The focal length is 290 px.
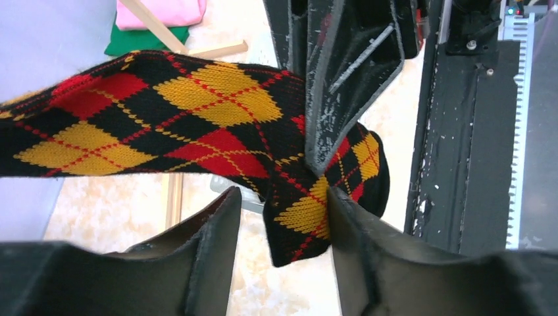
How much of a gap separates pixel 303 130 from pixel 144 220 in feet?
1.708

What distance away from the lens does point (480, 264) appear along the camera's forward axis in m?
0.034

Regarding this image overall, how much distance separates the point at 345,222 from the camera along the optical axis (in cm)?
9.5

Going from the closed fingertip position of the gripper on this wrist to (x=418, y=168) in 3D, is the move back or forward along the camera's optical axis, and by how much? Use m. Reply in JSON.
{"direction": "forward", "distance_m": 0.286}

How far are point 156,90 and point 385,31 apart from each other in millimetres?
106

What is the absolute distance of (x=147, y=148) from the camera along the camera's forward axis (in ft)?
0.382

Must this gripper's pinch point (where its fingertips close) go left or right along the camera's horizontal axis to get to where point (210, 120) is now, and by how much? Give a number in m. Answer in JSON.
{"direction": "left", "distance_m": 0.030}

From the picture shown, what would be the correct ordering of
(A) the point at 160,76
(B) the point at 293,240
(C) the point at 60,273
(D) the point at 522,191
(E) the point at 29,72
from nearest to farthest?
(C) the point at 60,273, (A) the point at 160,76, (B) the point at 293,240, (D) the point at 522,191, (E) the point at 29,72

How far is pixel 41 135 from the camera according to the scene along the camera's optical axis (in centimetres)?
10.4

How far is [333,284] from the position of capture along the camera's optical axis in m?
0.428

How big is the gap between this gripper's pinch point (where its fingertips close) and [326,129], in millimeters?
45

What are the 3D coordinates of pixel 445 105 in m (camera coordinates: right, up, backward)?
(0.255, 0.084, -0.444)

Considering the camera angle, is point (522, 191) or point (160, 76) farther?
point (522, 191)

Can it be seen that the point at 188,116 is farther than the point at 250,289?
No

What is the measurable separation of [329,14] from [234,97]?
50 mm

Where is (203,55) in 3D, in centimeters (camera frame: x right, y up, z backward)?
(-16.7, 21.4, -59.1)

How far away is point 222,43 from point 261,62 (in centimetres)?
14.7

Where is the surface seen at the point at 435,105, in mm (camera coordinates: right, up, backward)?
(241, 84, -449)

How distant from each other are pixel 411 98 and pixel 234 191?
1.375 ft

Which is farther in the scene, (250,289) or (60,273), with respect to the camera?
(250,289)

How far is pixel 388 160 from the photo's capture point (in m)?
0.450

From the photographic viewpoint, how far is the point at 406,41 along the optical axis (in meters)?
0.142

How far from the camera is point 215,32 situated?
0.614 meters

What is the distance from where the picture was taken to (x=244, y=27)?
59.5 centimetres

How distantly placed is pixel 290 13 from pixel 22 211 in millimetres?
740

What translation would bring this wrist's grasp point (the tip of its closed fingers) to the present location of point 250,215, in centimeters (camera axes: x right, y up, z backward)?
(-5.7, -7.9, -34.0)

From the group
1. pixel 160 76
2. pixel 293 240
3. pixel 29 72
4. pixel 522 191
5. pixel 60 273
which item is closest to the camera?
pixel 60 273
